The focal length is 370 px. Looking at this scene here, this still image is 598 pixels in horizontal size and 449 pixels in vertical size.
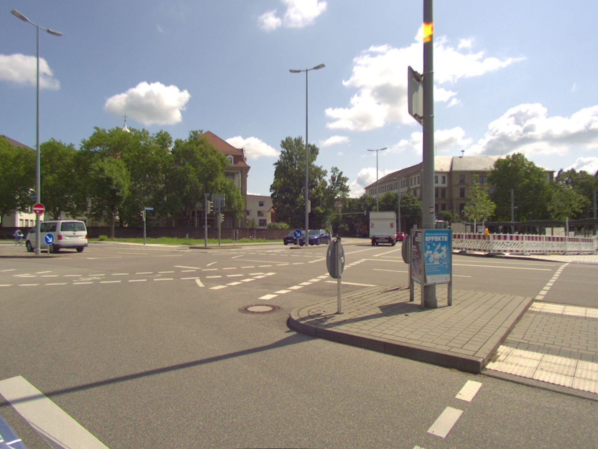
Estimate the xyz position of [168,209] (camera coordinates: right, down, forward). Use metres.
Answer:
(-21.42, -2.35, 59.81)

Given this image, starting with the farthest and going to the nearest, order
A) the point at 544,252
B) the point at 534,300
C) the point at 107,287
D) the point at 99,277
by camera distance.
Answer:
the point at 544,252 → the point at 99,277 → the point at 107,287 → the point at 534,300

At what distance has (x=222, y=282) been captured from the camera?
34.5ft

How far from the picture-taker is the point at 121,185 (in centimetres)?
4608

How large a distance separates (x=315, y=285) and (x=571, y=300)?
17.8 ft

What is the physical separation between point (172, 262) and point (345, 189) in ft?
218

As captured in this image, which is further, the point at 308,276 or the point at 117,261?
the point at 117,261

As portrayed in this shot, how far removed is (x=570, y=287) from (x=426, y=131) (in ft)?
19.9

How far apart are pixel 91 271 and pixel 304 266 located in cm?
792

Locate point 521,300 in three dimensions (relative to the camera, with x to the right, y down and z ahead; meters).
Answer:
(4.06, 1.35, 7.07)

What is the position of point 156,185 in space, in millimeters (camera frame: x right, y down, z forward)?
(-26484, -7033, 67872)

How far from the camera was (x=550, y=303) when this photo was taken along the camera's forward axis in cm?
742

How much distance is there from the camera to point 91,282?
1048cm

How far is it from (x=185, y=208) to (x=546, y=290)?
63702 millimetres

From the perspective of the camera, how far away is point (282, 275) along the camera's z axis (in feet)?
38.7

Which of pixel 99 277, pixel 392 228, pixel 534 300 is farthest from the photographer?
pixel 392 228

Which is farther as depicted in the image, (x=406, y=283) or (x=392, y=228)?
(x=392, y=228)

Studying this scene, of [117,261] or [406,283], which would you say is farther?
[117,261]

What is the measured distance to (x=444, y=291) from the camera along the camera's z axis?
7.94 metres

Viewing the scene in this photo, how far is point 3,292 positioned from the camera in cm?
897

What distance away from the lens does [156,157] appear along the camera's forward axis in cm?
6785

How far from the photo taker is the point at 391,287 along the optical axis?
8.45 m

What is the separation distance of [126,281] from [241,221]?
57.9 metres
